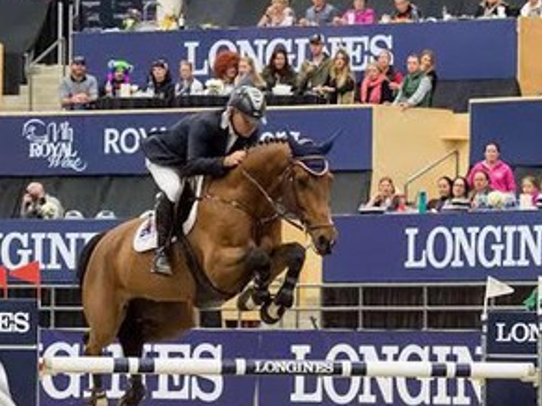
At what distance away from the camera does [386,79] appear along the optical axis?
1257 inches

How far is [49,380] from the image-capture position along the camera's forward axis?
26.9m

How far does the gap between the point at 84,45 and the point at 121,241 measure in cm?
1762

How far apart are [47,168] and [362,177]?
472 cm

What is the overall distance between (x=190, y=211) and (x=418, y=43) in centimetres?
1625

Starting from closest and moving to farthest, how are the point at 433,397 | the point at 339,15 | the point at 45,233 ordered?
the point at 433,397 < the point at 45,233 < the point at 339,15

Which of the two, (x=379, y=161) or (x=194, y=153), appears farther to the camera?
(x=379, y=161)

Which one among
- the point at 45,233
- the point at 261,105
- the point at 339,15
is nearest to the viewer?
the point at 261,105

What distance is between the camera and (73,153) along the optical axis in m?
33.3

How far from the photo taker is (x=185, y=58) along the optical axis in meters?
35.4

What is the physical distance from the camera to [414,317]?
26809 mm

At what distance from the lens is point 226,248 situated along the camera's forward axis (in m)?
16.9

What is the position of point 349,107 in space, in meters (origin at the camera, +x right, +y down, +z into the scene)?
(0.97, -1.19, 31.14)

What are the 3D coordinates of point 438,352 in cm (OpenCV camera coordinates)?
(166, 148, 2476)

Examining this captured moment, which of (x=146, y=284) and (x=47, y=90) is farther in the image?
(x=47, y=90)

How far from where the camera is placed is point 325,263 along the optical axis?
2783 centimetres

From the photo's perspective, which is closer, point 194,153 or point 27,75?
point 194,153

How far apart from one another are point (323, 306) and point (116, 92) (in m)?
7.18

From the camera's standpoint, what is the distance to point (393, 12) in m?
35.2

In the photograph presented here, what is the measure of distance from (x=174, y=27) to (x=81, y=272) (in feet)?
56.2

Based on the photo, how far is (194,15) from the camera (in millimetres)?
37671

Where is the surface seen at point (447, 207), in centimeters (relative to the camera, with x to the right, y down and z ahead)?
(193, 5, 2727)

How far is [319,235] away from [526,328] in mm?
4272
